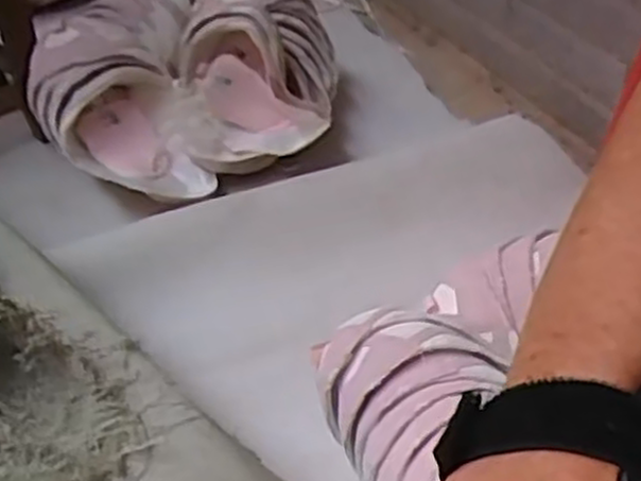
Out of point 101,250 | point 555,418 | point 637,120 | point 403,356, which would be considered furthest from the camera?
point 101,250

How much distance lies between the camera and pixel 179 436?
55.5 centimetres

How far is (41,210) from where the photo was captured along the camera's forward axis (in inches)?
44.28

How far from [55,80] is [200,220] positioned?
26.0cm

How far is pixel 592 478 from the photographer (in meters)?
0.19

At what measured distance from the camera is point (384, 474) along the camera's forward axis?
618 mm

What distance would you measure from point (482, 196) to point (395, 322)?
440 mm

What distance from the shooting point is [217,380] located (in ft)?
2.87

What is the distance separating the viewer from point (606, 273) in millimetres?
228

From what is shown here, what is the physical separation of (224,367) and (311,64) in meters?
0.50

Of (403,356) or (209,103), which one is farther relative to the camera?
(209,103)

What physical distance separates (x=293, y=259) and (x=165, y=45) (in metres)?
0.42

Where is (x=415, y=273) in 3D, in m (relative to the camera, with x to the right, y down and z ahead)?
(0.113, 0.039, 0.990)

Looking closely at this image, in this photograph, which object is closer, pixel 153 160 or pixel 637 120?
pixel 637 120

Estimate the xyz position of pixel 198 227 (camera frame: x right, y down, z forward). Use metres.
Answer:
(-0.139, -0.014, 0.987)

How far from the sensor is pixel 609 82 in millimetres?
1038

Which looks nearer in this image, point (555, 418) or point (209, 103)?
point (555, 418)

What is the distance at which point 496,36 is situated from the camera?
4.166ft

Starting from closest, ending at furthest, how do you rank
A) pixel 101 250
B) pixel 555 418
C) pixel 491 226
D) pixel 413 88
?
pixel 555 418 < pixel 101 250 < pixel 491 226 < pixel 413 88

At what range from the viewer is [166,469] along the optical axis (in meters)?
0.54

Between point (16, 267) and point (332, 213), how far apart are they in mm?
428

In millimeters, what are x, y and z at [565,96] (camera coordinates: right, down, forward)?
(331, -196, 1119)

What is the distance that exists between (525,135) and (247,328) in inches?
18.56
